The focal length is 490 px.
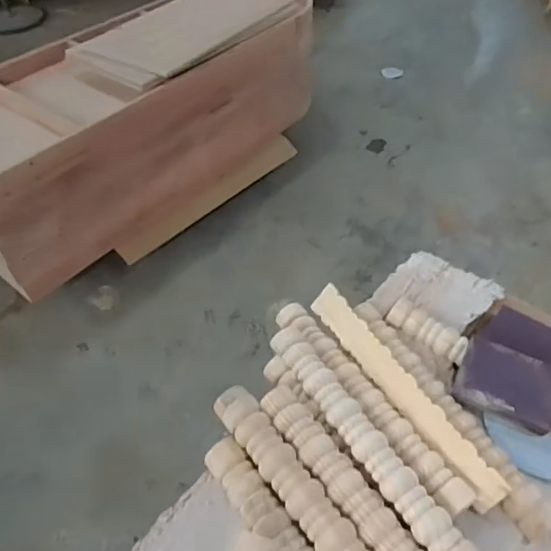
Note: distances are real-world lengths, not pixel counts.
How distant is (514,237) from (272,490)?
145.2 centimetres

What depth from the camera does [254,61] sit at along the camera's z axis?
172.6 cm

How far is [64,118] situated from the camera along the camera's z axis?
50.26 inches

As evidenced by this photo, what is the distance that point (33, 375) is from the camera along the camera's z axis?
3.561 ft

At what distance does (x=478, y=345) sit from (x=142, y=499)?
0.89 metres

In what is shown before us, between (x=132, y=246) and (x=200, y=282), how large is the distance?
216 mm

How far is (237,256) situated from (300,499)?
110.2cm

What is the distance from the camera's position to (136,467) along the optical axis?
112.3cm

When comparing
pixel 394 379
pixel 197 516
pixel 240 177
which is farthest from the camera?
pixel 240 177

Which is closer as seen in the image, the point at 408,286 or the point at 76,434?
the point at 408,286

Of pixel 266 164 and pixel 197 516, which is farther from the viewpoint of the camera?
pixel 266 164

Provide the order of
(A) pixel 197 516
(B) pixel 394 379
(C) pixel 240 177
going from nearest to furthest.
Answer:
(A) pixel 197 516 < (B) pixel 394 379 < (C) pixel 240 177

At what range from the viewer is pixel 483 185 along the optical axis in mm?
1840

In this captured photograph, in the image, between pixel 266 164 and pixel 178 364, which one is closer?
pixel 178 364

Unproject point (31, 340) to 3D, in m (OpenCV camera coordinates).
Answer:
(-0.553, 0.148, 1.119)

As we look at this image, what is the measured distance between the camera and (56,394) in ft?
3.74

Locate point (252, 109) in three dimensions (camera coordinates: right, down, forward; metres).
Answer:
(-0.081, -0.573, 1.706)

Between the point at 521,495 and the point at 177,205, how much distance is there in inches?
49.29

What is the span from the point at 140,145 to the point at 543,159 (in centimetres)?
149.1

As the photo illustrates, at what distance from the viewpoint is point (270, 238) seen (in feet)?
5.18

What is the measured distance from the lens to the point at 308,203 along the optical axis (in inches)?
67.26

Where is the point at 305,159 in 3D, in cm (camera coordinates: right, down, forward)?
(11.2, -43.1, 183.0)

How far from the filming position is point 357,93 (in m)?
2.09
